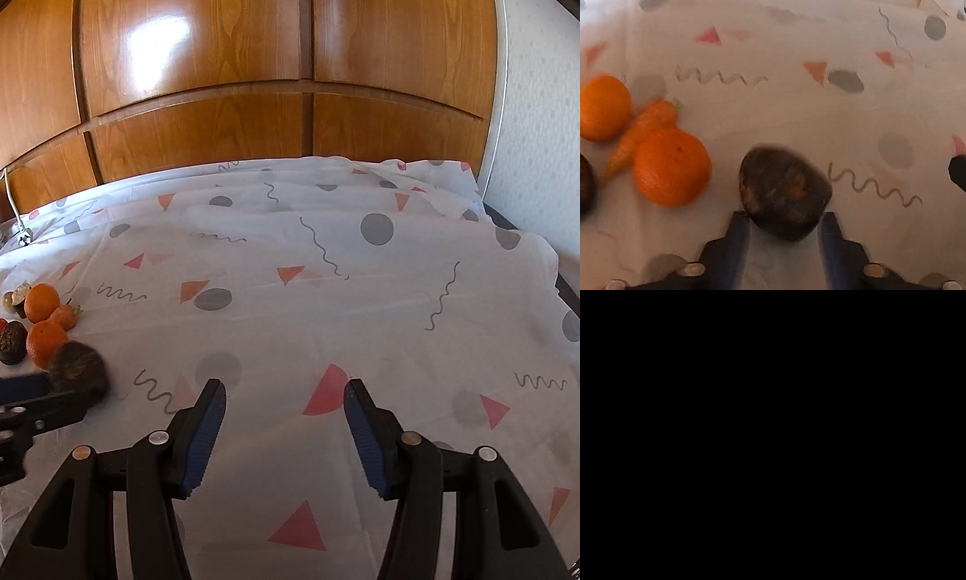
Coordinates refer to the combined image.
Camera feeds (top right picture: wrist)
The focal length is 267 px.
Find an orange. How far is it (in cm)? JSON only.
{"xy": [672, 167], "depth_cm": 11.0}
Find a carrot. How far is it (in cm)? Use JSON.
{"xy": [642, 131], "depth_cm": 13.2}
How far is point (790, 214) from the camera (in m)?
0.106
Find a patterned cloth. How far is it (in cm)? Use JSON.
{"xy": [767, 29], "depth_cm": 22.3}
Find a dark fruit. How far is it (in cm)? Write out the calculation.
Location: (785, 191)
Edge pixels: (739, 169), (822, 215)
Size in pixels = √((822 − 739)² + (215 − 169)²) = 95 px
Actual size ≈ 4.2 cm
Depth = focal length × actual size / size in pixels = 267 × 4.2 / 95 = 11.8 cm
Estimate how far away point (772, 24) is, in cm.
22.7
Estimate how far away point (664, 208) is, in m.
0.128
